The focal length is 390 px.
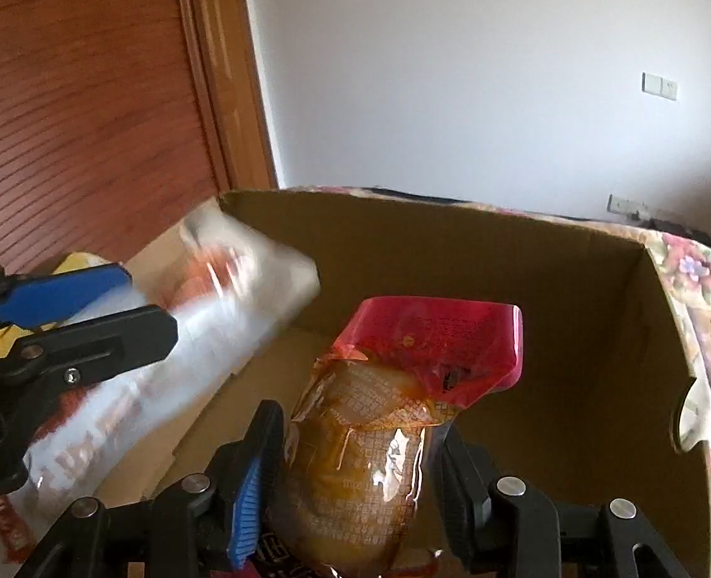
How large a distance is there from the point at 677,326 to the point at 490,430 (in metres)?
0.135

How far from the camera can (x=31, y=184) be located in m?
0.526

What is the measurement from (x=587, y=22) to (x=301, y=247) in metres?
1.621

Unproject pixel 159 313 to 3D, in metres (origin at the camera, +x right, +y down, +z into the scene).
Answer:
(-0.062, 0.007, 0.113)

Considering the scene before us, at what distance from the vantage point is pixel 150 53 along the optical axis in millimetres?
699

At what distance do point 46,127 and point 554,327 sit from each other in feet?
2.798

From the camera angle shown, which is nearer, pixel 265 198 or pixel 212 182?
pixel 265 198

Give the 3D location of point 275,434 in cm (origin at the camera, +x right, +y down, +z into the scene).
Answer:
(-2.2, 4.0, 10.0)

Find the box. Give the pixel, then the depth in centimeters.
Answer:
[583,334], 21.8 centimeters

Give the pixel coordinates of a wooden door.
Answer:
(47, 82)

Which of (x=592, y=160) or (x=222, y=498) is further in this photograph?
(x=592, y=160)

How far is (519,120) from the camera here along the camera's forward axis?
146.3 cm

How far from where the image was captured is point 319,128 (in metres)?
1.879

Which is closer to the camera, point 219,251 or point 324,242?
point 219,251

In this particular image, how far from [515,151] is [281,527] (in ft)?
5.812

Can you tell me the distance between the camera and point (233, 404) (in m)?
0.255

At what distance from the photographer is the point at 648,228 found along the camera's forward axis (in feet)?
4.436

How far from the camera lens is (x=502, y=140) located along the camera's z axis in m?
1.550

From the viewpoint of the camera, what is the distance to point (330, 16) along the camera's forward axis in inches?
58.24
